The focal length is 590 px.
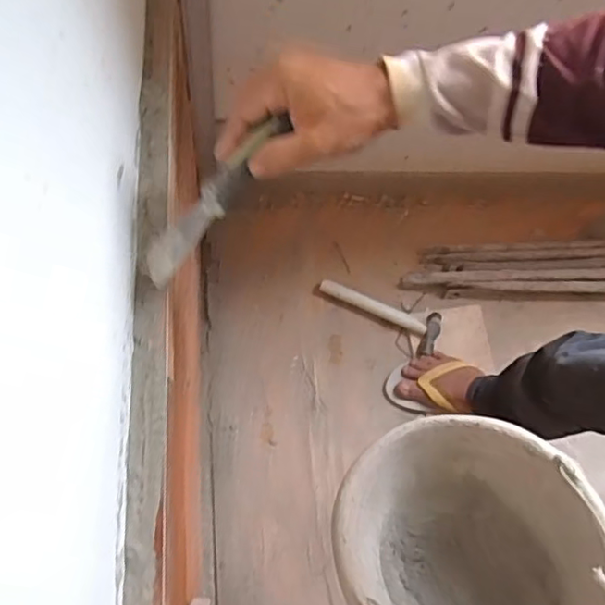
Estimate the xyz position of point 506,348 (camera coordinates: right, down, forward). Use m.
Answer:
(0.397, 0.091, 1.175)

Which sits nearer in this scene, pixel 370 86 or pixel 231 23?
pixel 370 86

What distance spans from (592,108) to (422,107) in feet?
0.363

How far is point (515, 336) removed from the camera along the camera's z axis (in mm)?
1179

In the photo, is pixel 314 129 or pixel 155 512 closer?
pixel 314 129

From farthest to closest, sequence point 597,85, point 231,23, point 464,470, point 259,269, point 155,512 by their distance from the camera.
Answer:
1. point 259,269
2. point 231,23
3. point 464,470
4. point 155,512
5. point 597,85

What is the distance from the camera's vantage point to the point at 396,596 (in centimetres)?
62.5

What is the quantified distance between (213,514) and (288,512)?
0.451ft

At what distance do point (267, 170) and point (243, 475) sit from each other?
2.483ft

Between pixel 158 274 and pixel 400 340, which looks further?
pixel 400 340

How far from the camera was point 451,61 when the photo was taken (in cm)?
41.1

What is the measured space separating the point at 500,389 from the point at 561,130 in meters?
0.712

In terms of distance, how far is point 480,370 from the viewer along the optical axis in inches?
45.65

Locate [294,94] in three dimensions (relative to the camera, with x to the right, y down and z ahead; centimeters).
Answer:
(-0.6, -14.5, 41.5)

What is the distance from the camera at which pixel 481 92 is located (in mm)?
416

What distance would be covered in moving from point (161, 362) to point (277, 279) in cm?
68.4

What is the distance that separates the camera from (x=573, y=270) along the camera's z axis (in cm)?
121.7

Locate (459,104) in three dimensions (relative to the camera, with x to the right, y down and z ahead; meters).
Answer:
(0.109, -0.139, 0.422)

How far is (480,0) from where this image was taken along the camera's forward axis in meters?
0.769

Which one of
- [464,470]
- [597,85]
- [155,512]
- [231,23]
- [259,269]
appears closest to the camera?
[597,85]

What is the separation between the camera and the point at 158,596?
0.463 metres

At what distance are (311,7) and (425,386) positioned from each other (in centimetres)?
68.9

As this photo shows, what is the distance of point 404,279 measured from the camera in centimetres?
120.9
